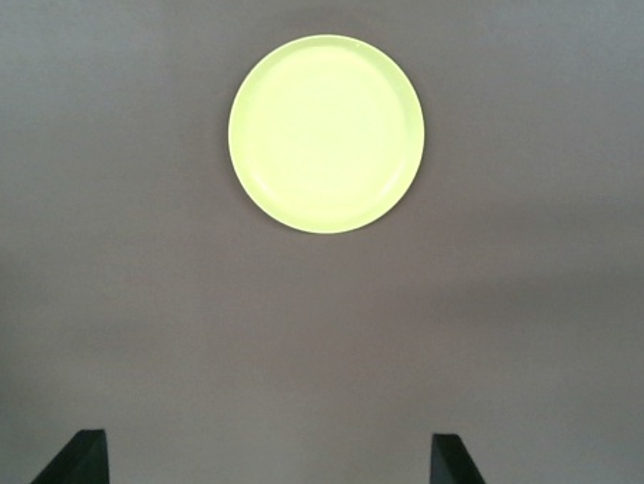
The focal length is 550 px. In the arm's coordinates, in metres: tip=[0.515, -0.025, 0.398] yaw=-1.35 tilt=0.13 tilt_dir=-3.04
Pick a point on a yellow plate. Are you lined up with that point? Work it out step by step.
Yellow plate: pixel (325, 121)
Going straight down, the gripper lands at: (302, 210)
Offset right in the image ≈ 0.023 m
Offset up in the image ≈ 0.086 m
Image right, in the arm's axes = (cos(yaw), sin(yaw)) = (cos(-1.35), sin(-1.35)) = (0.219, -0.976)
Image up, in the arm's axes = (-sin(yaw), cos(yaw)) = (0.976, 0.219)
Move = offset right × image right + offset up × image up = 0.023 × (0.219, -0.976) + 0.086 × (0.976, 0.219) = (0.089, -0.004) m
Target = tip + move = (0.515, -0.025) + (0.089, -0.004) = (0.604, -0.029) m
Distance to move = √(0.089² + (-0.004)²) = 0.089 m
Lined up (within 0.02 m)? 0.089 ≥ 0.02, so no
